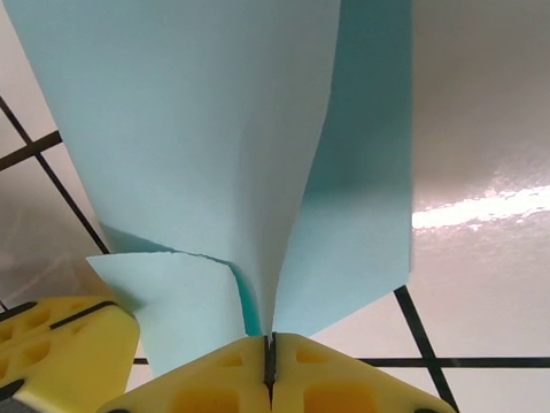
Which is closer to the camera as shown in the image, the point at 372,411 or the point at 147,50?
the point at 372,411

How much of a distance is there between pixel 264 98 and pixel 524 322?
8.4cm

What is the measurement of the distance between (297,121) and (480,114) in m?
0.038

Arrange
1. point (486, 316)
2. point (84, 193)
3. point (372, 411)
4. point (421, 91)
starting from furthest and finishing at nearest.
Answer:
point (84, 193)
point (486, 316)
point (421, 91)
point (372, 411)

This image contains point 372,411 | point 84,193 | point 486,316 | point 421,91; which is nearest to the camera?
point 372,411

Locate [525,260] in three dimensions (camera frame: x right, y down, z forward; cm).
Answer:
(5.7, 1.2, 10.4)

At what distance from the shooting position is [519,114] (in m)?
0.088

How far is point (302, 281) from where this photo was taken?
129mm

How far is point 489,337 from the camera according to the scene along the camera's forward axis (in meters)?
0.120

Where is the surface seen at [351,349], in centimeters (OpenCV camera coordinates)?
(2.4, 4.4, 14.3)

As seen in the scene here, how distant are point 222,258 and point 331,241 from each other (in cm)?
3.7

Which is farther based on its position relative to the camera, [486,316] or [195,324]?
[195,324]

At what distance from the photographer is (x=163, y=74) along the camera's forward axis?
0.109 metres

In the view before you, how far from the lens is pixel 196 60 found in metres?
0.103

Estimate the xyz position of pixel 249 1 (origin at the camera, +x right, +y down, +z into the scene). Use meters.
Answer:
(-0.005, -0.042, 0.091)

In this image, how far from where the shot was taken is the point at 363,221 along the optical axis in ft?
0.368

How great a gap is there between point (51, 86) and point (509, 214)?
0.410 ft

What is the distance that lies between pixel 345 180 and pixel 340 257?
24mm

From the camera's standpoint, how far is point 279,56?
0.096 meters

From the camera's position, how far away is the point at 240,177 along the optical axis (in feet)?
0.387

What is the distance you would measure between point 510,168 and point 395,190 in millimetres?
24

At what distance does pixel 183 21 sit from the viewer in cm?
9.9

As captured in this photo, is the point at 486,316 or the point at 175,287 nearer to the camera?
the point at 486,316
